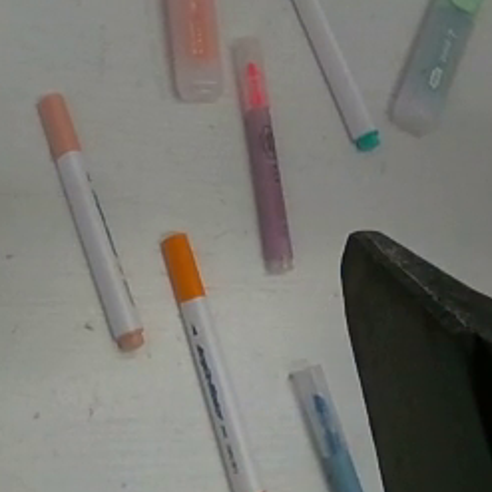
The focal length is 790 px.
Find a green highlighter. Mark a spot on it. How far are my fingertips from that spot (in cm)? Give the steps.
Where the fingertips would meet: pixel (126, 247), depth: about 14.9 cm
Green highlighter: pixel (419, 100), depth: about 40.4 cm
Ahead = object depth - fingertip depth = 40.4 - 14.9 = 25.5 cm
Right of the fingertips: about 14.2 cm
Down from the fingertips: about -4.7 cm
Straight-line distance = sqrt(ahead^2 + right^2 + down^2) = sqrt(25.5^2 + 14.2^2 + (-4.7)^2) = 29.6 cm
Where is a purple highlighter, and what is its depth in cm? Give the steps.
Location: (246, 52)
Edges: (243, 38), (281, 272)
Apparent size = sqrt((281 - 243)^2 + (272 - 38)^2) = 237 px
True size: about 12.1 cm
Distance from the camera = focal length * true size / apparent size = 790 * 12.1 / 237 = 40.3 cm
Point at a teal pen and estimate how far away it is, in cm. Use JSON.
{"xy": [309, 381], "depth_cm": 35.5}
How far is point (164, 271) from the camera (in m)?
0.361
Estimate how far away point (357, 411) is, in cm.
35.5
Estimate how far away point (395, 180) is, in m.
0.398
